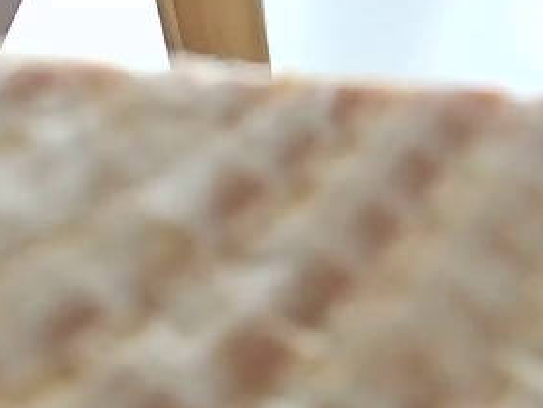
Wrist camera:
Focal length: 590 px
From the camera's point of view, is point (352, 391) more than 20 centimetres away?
Nope
